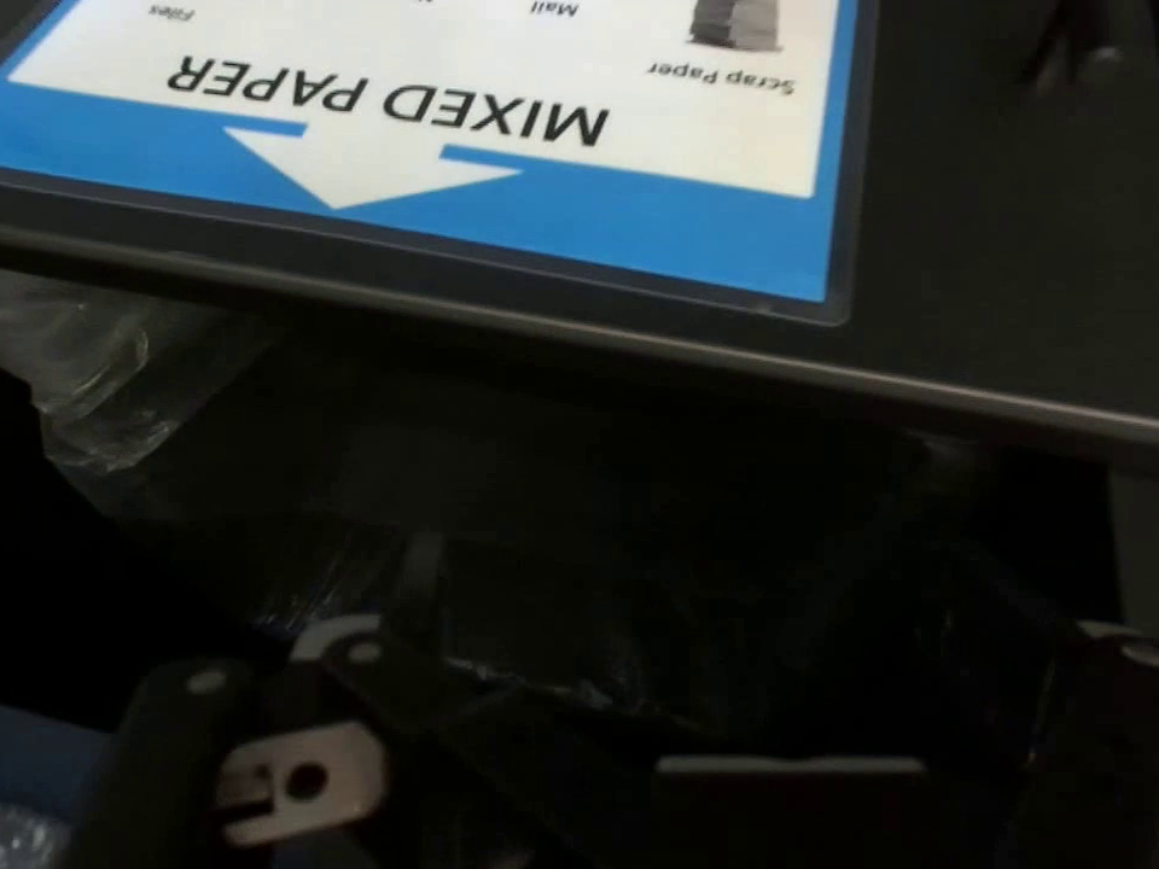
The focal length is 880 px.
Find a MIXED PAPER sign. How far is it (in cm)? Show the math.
Location: (419, 145)
Edges: (5, 59), (847, 155)
Span in pixels = √((847 − 5)² + (155 − 59)²) = 847 px
True span ≈ 28.3 cm
Distance from the camera = focal length × true span ÷ span in pixels = 880 × 28.3 ÷ 847 = 29.4 cm
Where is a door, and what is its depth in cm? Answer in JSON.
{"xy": [999, 241], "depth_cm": 24.6}
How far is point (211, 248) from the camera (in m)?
0.256
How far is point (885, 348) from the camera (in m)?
0.228
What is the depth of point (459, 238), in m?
0.255
